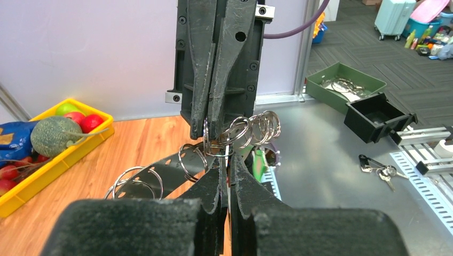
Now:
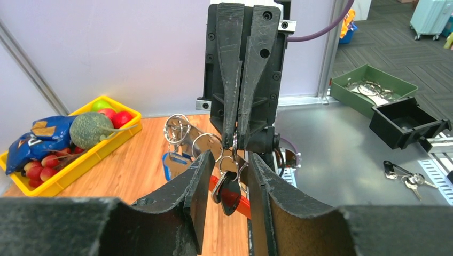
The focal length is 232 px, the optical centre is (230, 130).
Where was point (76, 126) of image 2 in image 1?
[38, 132]
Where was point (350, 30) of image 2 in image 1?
[321, 30]
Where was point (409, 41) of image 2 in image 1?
[374, 41]
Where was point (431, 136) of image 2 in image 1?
[400, 130]
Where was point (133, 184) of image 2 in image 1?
[106, 192]
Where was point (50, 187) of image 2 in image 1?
[8, 201]
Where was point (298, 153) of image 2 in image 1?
[278, 151]
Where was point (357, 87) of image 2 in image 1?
[331, 84]
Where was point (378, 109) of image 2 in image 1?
[352, 104]
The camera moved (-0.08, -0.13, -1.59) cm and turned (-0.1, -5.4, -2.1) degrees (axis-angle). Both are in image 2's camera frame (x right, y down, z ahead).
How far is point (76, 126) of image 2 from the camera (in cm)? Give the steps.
In image 1: (38, 132)
Lens distortion: small
Without the rotation = (38, 132) rotated by (0.1, 5.4, 2.1) degrees = (72, 125)
Disparity in x = 72 − 76 = -4 px, too small to triangulate
Depth ≈ 67.1 cm
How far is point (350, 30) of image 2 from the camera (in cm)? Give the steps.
In image 1: (321, 30)
Lens distortion: small
Without the rotation = (321, 30) rotated by (0.1, 5.4, 2.1) degrees = (351, 29)
Disparity in x = 351 − 350 = 1 px, too small to triangulate
Depth ≈ 287.4 cm
